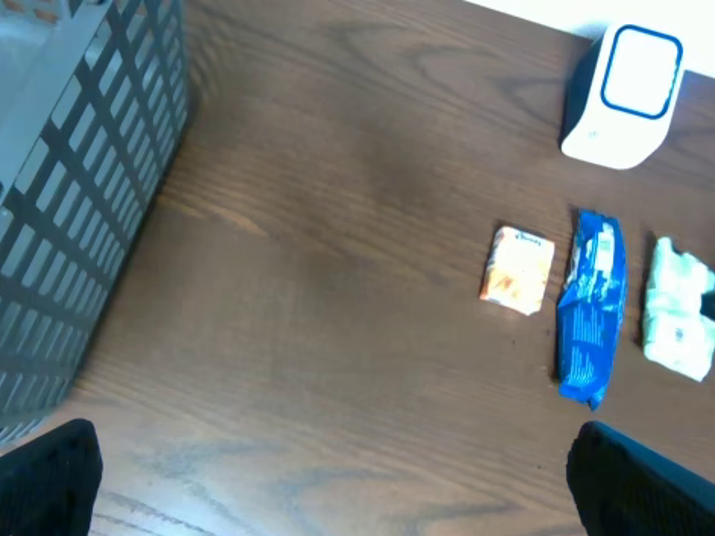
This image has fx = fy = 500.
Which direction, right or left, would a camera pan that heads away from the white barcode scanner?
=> left
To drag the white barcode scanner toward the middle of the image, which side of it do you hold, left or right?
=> left
